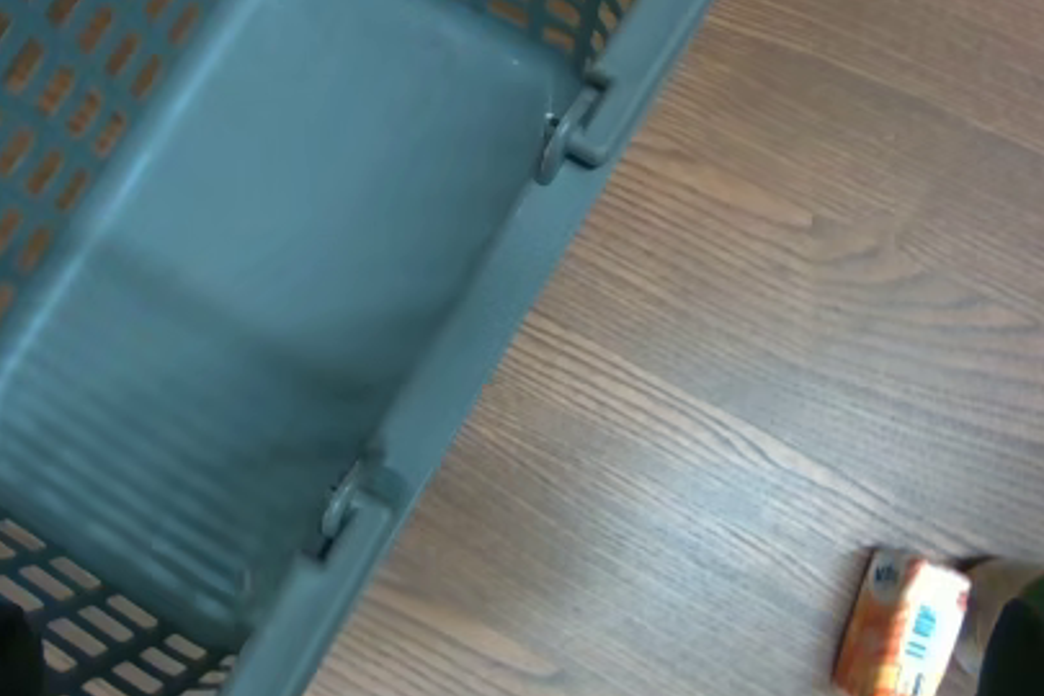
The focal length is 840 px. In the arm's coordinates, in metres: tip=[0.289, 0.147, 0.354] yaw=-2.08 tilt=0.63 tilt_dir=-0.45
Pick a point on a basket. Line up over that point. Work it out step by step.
Basket: pixel (135, 161)
Where the gripper would land: (514, 533)
Gap right in the image ≈ -0.210 m
Gap up in the image ≈ 0.201 m
Image right, in the arm's axes = (cos(yaw), sin(yaw)) = (cos(-2.08), sin(-2.08)) = (-0.487, -0.873)
Image up, in the arm's axes = (-sin(yaw), cos(yaw)) = (0.873, -0.487)
Move = gap right · image right + gap up · image up = -0.210 · (-0.487, -0.873) + 0.201 · (0.873, -0.487) = (0.278, 0.085) m
New position = tip + move = (0.289, 0.147) + (0.278, 0.085) = (0.567, 0.232) m
Length of the move = √(0.278² + 0.085²) = 0.291 m
Already lined up (within 0.02 m)? 0.291 ≥ 0.02, so no
